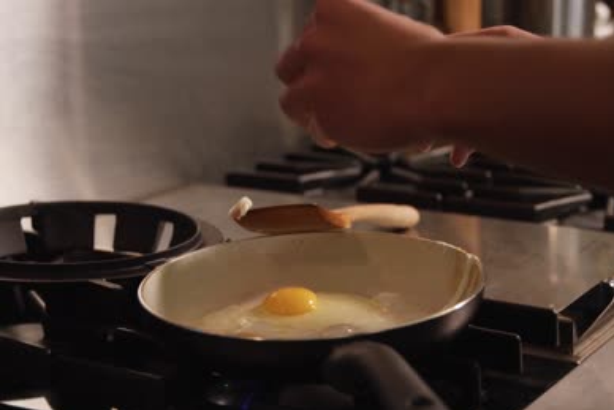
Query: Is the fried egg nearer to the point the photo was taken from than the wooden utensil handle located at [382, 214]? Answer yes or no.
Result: yes
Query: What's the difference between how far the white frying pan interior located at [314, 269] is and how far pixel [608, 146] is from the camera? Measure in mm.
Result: Around 303 millimeters, I think.
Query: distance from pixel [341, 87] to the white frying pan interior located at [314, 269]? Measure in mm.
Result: It's about 242 millimeters.
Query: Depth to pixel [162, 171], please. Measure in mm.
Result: Roughly 1631 millimeters.
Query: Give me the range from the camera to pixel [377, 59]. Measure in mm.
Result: Looks like 1019 millimeters.
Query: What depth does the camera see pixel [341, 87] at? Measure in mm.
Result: Maybe 1028 millimeters.
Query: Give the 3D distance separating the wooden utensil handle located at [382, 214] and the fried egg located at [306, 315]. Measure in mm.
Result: roughly 240 millimeters
